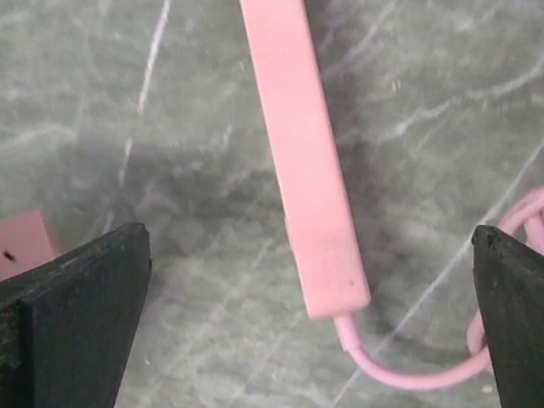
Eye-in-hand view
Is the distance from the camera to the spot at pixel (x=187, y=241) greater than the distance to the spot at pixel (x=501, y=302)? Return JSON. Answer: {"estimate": true}
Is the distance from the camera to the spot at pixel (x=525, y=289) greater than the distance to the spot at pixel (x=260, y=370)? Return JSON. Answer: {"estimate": false}
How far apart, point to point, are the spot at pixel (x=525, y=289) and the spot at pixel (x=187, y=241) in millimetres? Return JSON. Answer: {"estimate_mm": 222}
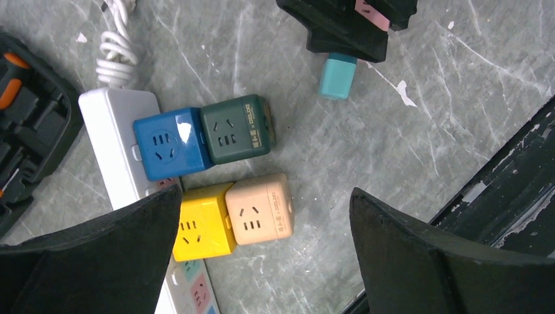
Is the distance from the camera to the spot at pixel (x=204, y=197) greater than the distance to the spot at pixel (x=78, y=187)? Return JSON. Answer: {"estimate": false}
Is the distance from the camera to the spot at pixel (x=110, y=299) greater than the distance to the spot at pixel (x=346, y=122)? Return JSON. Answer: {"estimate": false}
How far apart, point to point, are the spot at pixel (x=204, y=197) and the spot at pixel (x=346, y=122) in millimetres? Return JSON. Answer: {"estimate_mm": 170}
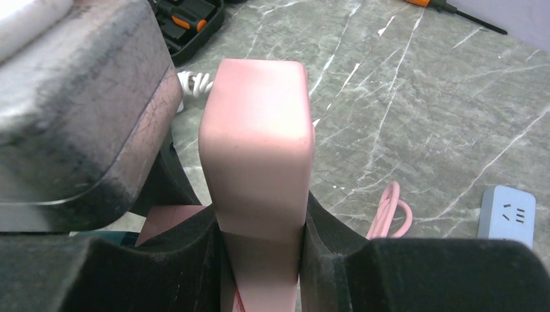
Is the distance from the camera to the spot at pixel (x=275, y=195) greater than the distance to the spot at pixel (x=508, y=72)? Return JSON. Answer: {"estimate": false}
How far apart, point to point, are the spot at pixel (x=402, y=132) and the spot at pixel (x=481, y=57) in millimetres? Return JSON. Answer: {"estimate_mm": 176}
